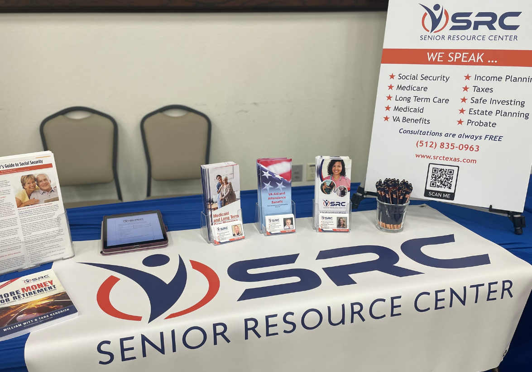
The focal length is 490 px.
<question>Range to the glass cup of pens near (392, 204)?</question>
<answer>around 1.36 meters</answer>
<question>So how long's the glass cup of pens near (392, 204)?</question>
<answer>around 0.15 meters</answer>
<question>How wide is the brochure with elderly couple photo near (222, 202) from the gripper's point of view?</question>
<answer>around 0.09 meters</answer>
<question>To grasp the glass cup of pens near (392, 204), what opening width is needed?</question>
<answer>around 0.09 meters</answer>
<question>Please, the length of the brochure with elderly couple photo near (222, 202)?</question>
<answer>around 0.21 meters</answer>
